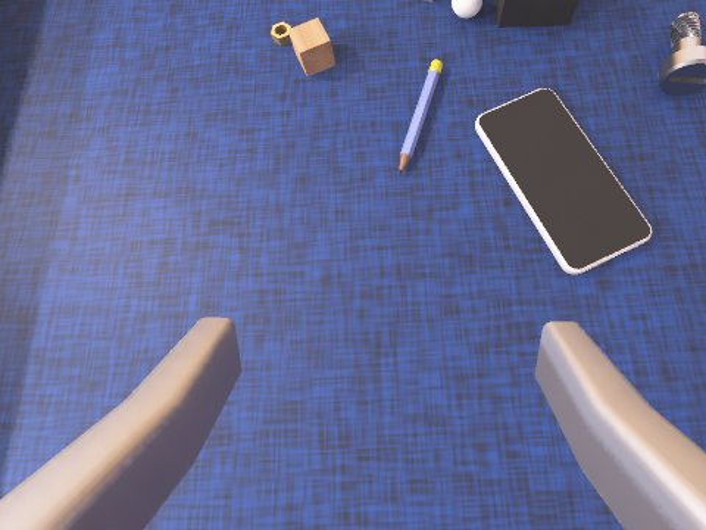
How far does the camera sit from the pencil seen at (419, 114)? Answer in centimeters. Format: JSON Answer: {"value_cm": 34.1}
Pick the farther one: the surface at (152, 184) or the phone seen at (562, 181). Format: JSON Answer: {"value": "surface at (152, 184)"}
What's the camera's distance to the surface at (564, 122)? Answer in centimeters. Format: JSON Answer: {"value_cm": 32.3}
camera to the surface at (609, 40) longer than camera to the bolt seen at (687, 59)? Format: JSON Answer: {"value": true}
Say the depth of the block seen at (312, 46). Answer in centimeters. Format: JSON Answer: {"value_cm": 35.2}
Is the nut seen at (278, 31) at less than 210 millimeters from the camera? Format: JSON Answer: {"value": false}
